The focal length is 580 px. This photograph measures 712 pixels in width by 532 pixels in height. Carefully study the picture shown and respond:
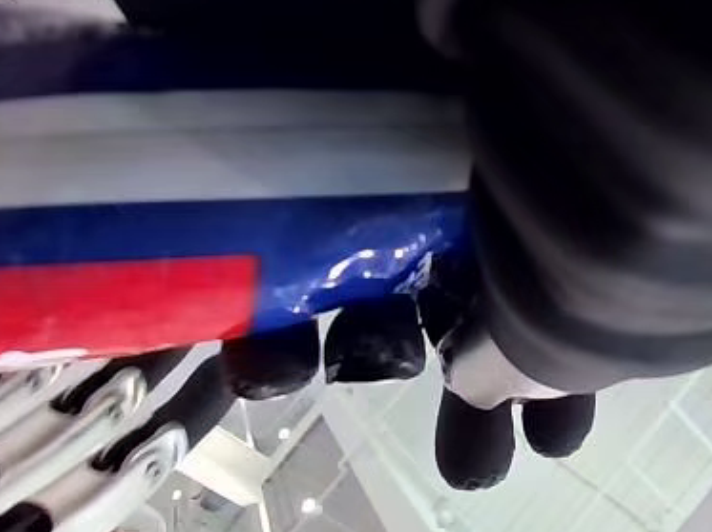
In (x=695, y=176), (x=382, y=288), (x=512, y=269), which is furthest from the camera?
(x=382, y=288)

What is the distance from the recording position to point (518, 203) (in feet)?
0.240

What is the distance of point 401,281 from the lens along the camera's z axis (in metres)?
0.103

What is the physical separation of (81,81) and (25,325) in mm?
34

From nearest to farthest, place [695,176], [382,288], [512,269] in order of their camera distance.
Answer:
[695,176] → [512,269] → [382,288]

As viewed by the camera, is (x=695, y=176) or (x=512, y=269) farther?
(x=512, y=269)

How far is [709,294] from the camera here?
0.215 feet

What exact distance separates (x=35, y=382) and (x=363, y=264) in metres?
0.095

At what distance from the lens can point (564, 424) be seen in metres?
0.133

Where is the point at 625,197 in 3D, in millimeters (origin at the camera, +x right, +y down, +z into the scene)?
(29, -8, 62)

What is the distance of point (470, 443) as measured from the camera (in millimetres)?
134

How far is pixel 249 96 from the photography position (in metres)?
0.087

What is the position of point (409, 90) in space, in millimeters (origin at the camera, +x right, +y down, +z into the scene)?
(8, -25, 90)

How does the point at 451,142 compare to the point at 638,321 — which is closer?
the point at 638,321

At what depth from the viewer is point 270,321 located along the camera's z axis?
100 mm

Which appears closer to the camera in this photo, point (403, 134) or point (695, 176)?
point (695, 176)

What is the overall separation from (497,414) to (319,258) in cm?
6.3

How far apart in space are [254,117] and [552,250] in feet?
0.146

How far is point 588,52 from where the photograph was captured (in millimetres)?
57

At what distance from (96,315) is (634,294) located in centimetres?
7.5

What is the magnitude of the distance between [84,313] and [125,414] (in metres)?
0.071

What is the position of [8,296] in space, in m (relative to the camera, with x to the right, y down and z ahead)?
(-0.045, 0.005, 0.087)

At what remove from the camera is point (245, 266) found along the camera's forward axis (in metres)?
0.093
